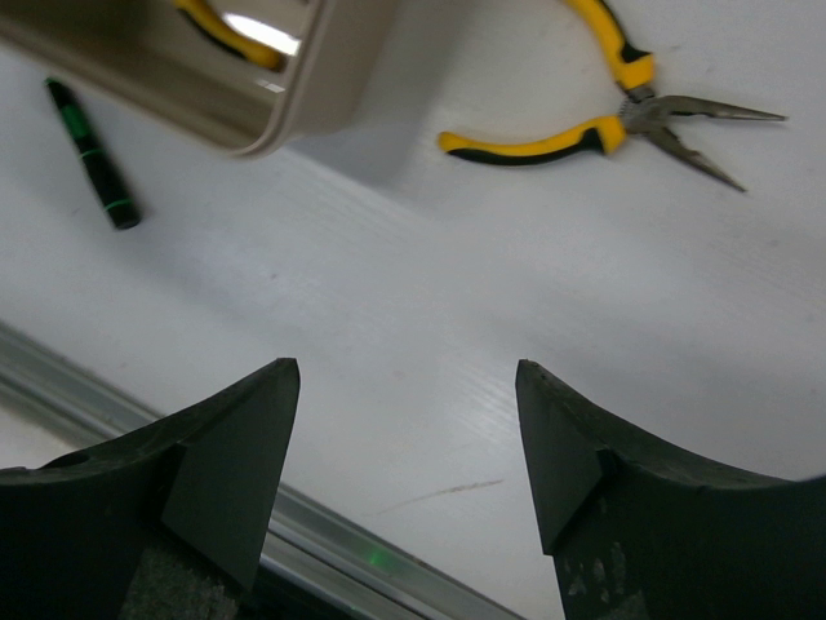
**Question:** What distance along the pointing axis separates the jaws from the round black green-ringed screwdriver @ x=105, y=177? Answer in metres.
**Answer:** ~0.179 m

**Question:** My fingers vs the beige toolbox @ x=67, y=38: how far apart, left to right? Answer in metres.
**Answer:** left: 0.163 m

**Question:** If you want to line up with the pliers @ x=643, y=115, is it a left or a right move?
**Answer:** right

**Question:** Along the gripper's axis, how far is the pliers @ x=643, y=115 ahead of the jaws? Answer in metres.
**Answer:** ~0.144 m

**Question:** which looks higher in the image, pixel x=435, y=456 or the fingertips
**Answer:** the fingertips

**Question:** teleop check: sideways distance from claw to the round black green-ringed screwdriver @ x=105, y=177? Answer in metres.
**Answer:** left: 0.194 m

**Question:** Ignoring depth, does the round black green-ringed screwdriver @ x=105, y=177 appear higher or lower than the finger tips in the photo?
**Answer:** higher

